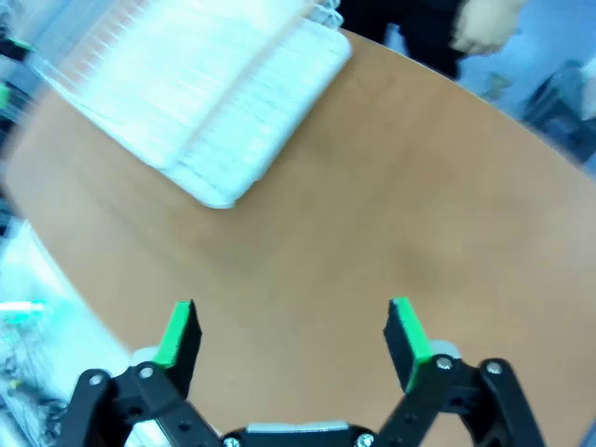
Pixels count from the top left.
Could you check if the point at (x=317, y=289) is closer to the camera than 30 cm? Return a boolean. false
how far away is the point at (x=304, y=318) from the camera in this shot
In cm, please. 41.0 cm
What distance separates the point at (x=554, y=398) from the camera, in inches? 11.8 in
